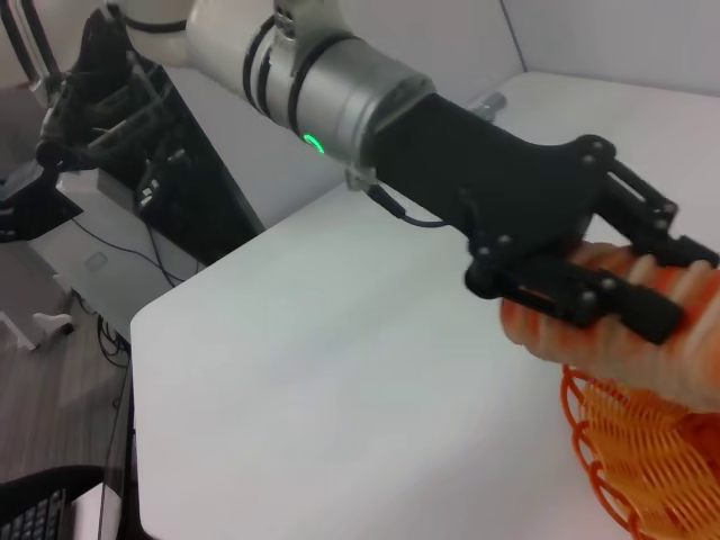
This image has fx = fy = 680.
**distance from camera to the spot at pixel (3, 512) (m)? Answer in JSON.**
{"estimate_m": 1.104}

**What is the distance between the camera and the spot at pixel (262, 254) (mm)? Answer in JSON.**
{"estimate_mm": 902}

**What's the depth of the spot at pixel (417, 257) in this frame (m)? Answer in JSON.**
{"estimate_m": 0.697}

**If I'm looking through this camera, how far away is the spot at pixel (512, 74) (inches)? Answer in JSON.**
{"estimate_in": 39.0}

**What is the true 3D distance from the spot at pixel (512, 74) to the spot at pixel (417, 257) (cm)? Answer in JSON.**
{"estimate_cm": 43.0}

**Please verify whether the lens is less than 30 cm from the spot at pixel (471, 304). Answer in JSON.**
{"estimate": false}

